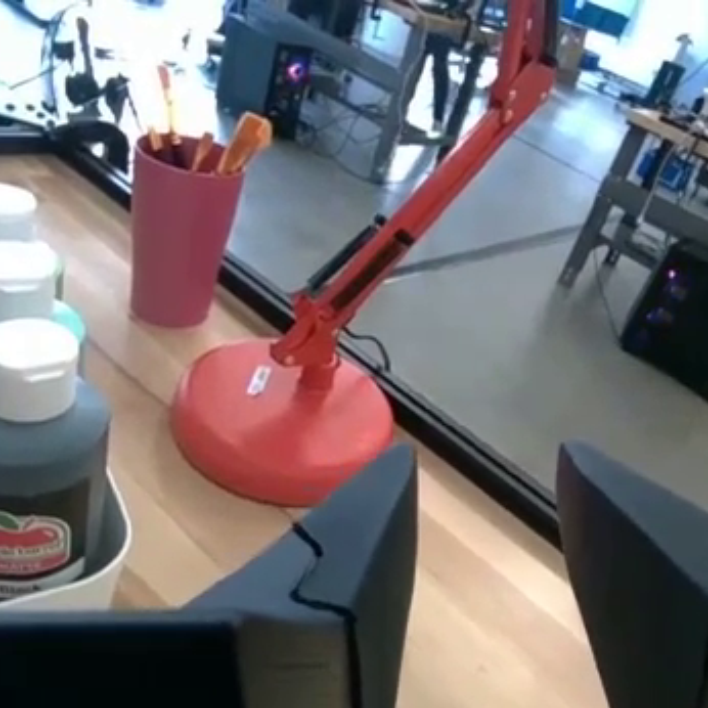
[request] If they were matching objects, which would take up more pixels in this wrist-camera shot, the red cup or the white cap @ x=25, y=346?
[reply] The white cap.
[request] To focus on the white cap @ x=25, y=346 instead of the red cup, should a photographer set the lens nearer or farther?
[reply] Nearer.
